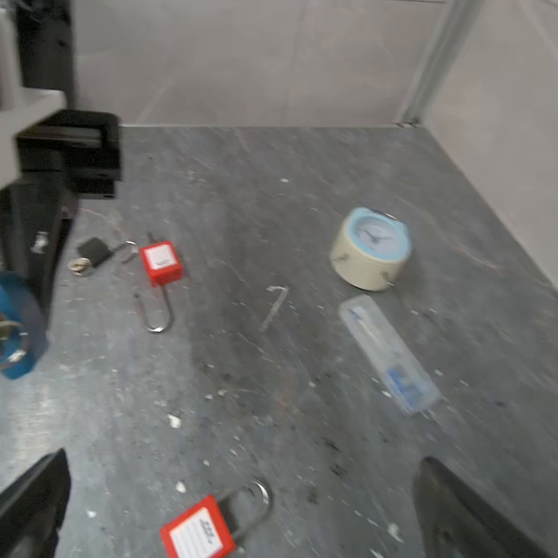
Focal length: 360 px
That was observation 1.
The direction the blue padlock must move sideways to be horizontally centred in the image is right.
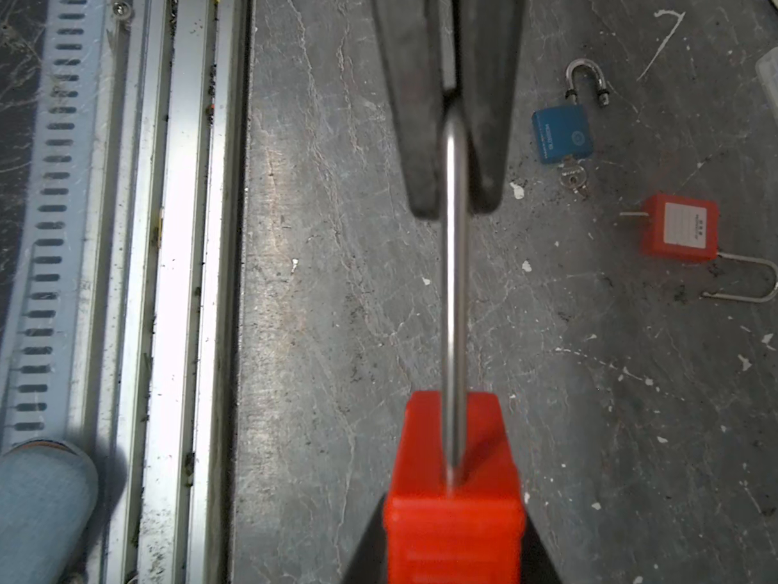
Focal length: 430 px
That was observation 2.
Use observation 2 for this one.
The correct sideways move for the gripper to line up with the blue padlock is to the right.
